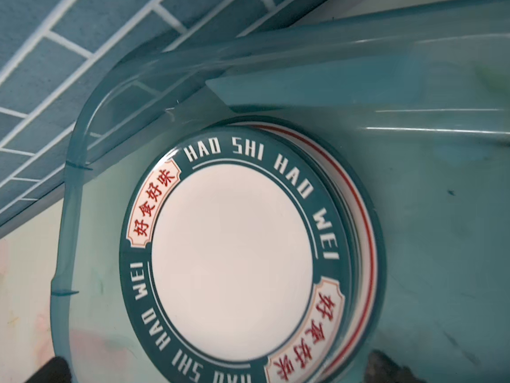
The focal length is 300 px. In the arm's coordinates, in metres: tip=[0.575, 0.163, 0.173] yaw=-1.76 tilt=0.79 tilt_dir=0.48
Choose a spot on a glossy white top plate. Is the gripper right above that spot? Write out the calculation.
Glossy white top plate: pixel (231, 260)
Spot straight below the gripper: (303, 301)
Error right in the image ≈ -0.053 m
Error up in the image ≈ 0.022 m
Image right, in the arm's axes = (cos(yaw), sin(yaw)) = (cos(-1.76), sin(-1.76)) = (-0.188, -0.982)
Image up, in the arm's axes = (-sin(yaw), cos(yaw)) = (0.982, -0.188)
Move = error right * image right + error up * image up = -0.053 * (-0.188, -0.982) + 0.022 * (0.982, -0.188) = (0.032, 0.048) m
Goal = tip + move = (0.575, 0.163) + (0.032, 0.048) = (0.607, 0.211) m
Length of the move = sqrt(0.032^2 + 0.048^2) = 0.058 m
Lined up (within 0.02 m)? 0.058 >= 0.02, so no
